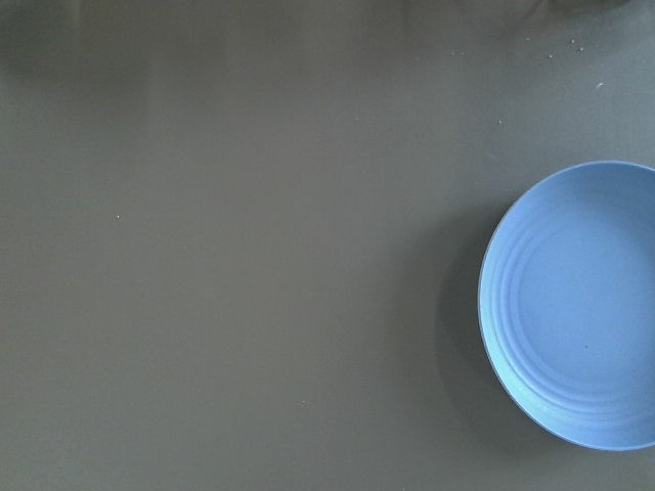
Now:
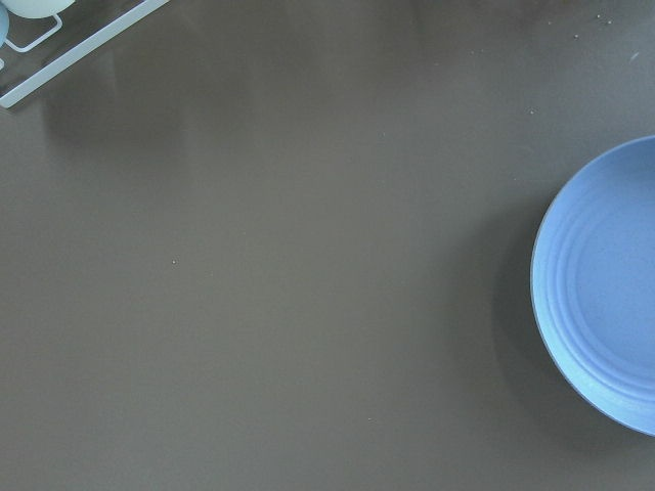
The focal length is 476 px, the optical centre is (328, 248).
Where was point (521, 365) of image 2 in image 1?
[458, 364]
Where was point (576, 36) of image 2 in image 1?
[550, 56]
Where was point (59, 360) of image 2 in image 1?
out of view
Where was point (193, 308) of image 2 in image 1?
[134, 269]
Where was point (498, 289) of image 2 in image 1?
[446, 288]
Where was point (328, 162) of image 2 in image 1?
[296, 137]
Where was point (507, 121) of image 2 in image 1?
[476, 126]
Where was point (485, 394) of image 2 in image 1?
[420, 389]
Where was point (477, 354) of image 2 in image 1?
[418, 349]
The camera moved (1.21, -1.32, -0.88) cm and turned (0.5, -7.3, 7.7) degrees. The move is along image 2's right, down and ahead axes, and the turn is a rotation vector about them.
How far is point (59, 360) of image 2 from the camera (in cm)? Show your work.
Match in image 1: out of view, so can't triangulate
Depth ≈ 39.2 cm
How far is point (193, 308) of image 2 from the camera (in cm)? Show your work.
Match in image 1: (134, 269)
Lens distortion: small
Corrected for the turn = (134, 269) rotated by (-0.5, 7.3, -7.7) degrees = (206, 293)
Disparity in y = 293 − 308 = -15 px
Pixels from centre = 293 − 248 = 45 px
Depth = (focal length × move down − pixels from centre × move ahead) ÷ disparity = (476 × (-1.32) − 45 × (-0.88)) ÷ (-15) = (-628.32 − (-39.6)) ÷ (-15) = -588.72 ÷ (-15) = 39.2 cm
